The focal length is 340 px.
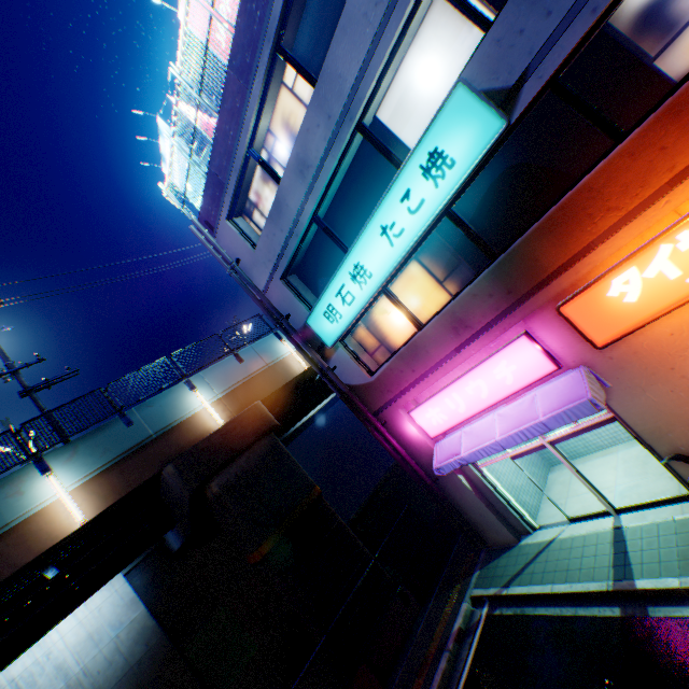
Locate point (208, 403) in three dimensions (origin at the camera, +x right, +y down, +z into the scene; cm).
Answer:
(-561, 241, 1418)

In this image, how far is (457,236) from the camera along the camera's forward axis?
847 centimetres

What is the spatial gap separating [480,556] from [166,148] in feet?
66.0

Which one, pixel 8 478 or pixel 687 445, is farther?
pixel 8 478

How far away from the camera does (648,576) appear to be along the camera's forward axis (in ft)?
22.9

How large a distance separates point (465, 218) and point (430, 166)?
1.52 meters

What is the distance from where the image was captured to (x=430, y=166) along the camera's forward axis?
7445mm

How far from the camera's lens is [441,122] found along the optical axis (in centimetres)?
696

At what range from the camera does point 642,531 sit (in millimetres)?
7863

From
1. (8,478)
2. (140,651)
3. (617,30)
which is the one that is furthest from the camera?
(140,651)

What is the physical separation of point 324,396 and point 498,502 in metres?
12.3

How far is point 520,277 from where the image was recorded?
7.39m

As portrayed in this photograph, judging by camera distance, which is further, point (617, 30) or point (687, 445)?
point (687, 445)

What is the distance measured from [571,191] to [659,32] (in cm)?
236

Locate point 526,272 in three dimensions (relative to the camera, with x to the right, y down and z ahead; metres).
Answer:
(3.85, -1.51, 7.28)

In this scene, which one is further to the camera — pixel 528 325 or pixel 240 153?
pixel 240 153

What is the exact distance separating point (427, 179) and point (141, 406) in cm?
1244

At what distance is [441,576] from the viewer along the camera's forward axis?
39.5 feet

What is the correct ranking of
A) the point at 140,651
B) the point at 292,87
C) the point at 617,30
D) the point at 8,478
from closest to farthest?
the point at 617,30 → the point at 292,87 → the point at 8,478 → the point at 140,651

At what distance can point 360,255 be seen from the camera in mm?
9484

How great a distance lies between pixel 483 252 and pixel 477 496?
297 inches

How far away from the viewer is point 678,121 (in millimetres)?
5180

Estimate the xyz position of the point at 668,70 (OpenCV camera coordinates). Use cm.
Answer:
(511, -433, 544)
